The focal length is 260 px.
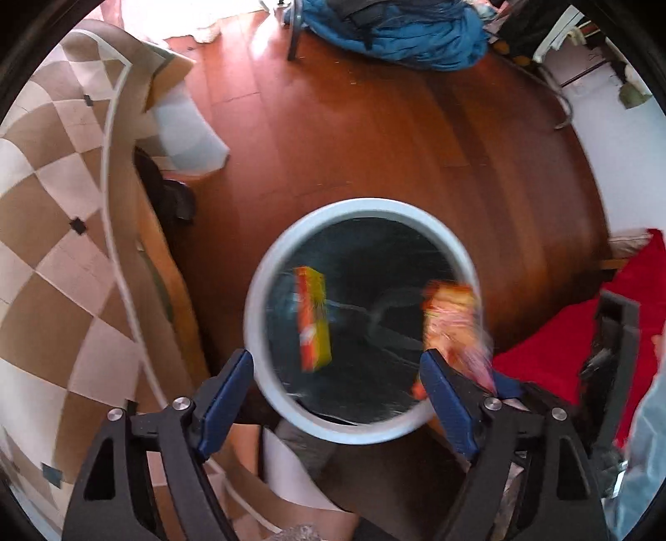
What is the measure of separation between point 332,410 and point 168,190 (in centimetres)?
45.6

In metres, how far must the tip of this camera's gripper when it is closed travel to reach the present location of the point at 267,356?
0.122

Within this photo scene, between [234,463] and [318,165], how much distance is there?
0.542 metres

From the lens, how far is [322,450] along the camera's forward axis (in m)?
0.441

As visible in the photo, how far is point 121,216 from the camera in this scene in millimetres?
156

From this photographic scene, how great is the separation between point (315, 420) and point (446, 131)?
76.0 cm

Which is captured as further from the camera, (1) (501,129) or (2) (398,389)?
(1) (501,129)

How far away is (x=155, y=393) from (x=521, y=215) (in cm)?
95.0

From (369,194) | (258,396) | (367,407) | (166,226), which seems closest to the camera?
(367,407)

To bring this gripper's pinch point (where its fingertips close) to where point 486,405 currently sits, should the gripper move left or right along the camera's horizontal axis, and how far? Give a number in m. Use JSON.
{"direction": "right", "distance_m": 0.054}

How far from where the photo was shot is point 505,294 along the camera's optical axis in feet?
2.050

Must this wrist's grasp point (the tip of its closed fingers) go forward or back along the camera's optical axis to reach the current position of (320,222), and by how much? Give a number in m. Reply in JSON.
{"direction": "forward", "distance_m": 0.102}

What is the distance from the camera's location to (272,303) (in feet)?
0.812

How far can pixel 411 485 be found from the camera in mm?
551

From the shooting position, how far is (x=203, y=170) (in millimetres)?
439

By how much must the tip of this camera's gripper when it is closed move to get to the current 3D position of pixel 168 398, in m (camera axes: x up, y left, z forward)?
(-0.056, 0.131, 0.024)

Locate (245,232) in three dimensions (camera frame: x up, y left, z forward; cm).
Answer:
(9.8, 17.7, 48.0)

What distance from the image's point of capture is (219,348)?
0.462m

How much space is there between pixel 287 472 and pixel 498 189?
0.860 meters

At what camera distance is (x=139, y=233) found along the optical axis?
18.9 centimetres

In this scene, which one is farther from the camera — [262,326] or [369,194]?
[369,194]

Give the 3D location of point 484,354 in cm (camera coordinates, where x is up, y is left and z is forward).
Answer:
(-7.0, -14.3, 20.9)

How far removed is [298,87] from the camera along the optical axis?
0.505 metres

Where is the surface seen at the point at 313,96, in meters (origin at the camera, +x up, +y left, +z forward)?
(0.461, 0.054, 0.513)

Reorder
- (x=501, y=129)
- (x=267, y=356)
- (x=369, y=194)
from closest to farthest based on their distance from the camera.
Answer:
(x=267, y=356) < (x=369, y=194) < (x=501, y=129)

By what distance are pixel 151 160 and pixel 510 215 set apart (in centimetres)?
90.5

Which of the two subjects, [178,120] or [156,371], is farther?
[178,120]
